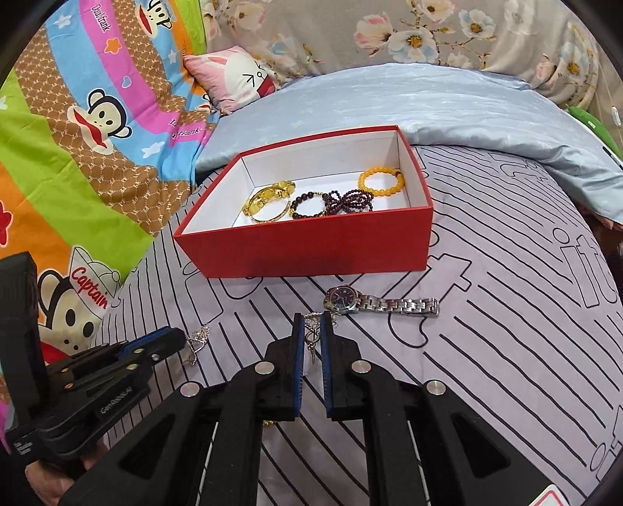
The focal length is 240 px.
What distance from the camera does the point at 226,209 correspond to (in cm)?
29.4

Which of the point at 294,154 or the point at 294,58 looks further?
the point at 294,58

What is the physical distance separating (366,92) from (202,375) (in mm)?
728

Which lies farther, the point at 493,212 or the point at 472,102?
the point at 472,102

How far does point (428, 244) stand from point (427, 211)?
3.2 cm

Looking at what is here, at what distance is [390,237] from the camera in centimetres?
16.7

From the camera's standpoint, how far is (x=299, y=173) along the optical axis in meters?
0.333

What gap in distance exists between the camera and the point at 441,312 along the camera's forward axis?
0.163 m

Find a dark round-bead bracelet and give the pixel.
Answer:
(308,204)

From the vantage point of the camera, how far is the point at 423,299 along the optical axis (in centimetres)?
17.5

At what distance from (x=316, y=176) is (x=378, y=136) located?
0.107 m

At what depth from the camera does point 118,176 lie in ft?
1.207

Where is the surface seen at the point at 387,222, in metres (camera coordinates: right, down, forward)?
(0.050, -0.027, 0.156)

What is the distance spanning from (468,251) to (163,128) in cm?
73.1

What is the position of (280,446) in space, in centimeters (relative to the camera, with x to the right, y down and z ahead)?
(-2.2, 12.6, 12.9)

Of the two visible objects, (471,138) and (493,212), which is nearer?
(493,212)

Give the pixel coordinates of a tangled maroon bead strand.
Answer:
(349, 202)

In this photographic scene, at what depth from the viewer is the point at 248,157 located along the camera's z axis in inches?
12.78

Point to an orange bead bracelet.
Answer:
[382, 180]

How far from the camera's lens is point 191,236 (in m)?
0.200
